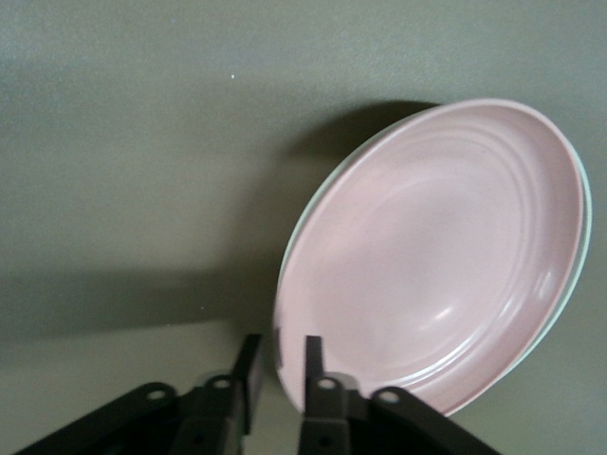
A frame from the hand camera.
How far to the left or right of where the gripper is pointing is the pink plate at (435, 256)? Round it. right 0.08m
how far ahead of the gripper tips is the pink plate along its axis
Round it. 0.05m
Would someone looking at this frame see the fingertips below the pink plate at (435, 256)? yes
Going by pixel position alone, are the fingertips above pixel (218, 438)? yes
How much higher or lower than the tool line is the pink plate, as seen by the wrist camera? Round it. up 0.04m
